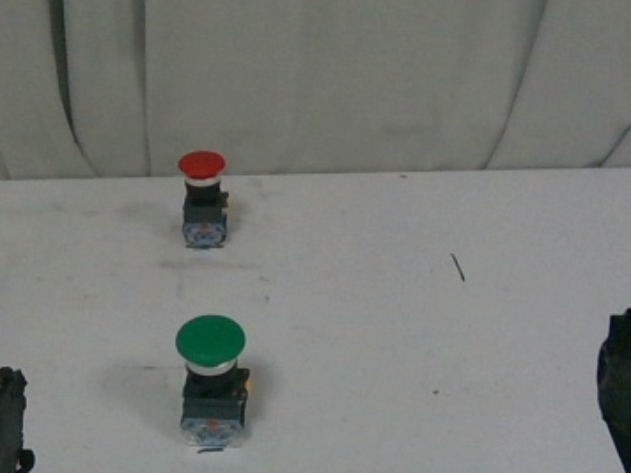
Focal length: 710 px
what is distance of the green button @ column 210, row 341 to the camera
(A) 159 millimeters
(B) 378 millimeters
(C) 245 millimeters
(B) 378 millimeters
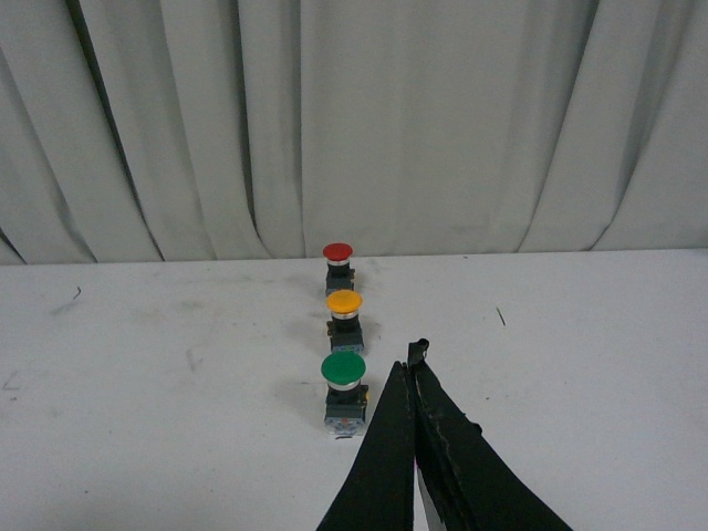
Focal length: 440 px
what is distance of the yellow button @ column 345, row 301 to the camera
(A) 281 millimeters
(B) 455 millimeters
(B) 455 millimeters
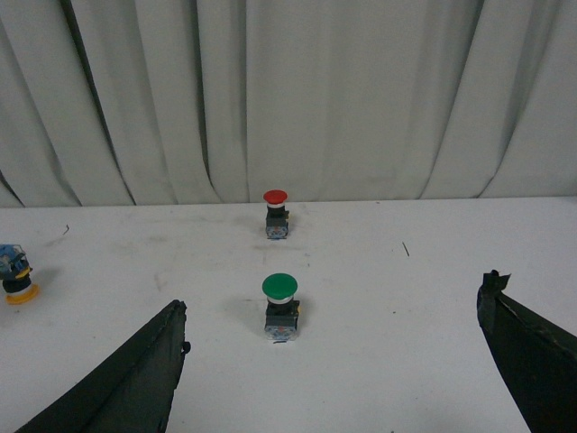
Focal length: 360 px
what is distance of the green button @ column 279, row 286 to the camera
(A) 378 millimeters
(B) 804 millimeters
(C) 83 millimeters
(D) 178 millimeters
(A) 378 millimeters
